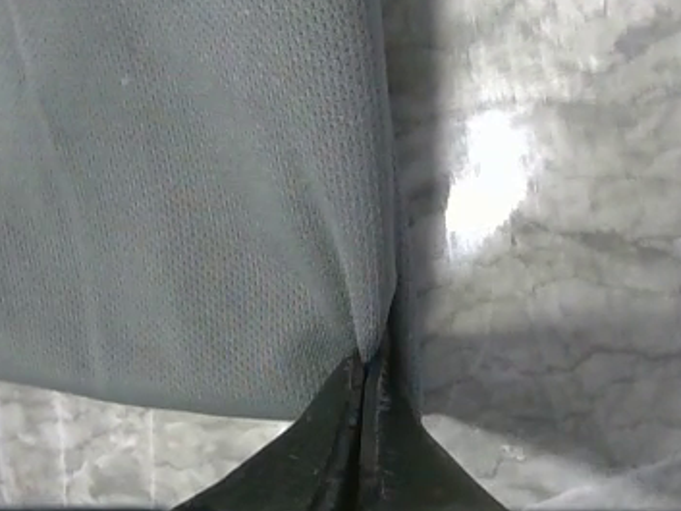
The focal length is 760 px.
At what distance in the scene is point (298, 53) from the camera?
0.124 meters

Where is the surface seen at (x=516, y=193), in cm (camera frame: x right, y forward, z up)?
(2.8, 12.1, 1.0)

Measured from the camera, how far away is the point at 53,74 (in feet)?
0.501

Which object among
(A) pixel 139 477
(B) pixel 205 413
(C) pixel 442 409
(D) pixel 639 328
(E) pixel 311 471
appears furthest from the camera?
(A) pixel 139 477

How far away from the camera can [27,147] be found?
165 mm

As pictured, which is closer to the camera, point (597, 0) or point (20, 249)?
point (597, 0)

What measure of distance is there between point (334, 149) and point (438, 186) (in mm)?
18

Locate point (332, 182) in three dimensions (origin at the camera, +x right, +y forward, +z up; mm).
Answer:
(-1, 129, 12)

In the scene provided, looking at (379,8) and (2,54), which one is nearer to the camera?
(379,8)

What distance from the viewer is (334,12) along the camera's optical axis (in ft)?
0.390

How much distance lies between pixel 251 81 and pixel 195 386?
0.234 ft

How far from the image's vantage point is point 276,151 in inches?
5.25

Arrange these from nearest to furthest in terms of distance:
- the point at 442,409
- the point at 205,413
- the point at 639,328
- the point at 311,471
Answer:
the point at 311,471
the point at 639,328
the point at 442,409
the point at 205,413

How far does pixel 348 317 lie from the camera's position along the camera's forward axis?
0.141 m

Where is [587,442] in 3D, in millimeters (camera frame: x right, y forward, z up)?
(44, 132, -34)

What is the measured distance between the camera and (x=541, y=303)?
0.414 feet

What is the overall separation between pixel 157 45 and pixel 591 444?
4.14 inches

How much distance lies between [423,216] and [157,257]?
0.193ft

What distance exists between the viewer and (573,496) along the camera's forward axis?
138 mm

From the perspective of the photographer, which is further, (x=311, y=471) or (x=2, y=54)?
(x=2, y=54)

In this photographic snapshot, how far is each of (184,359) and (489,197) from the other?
3.11 inches

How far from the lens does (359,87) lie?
0.399 ft

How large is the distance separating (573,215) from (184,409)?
0.101 m
